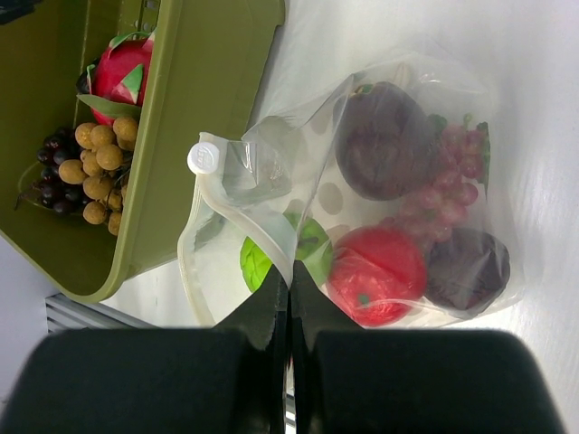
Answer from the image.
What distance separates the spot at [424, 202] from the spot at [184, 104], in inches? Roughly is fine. About 8 inches.
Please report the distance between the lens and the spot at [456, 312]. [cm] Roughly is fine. About 27 centimetres.
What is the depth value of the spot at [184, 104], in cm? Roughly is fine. About 28 centimetres.
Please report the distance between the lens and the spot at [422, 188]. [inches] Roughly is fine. About 11 inches.
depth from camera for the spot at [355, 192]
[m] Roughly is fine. About 0.28 metres.
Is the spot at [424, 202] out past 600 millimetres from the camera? No.
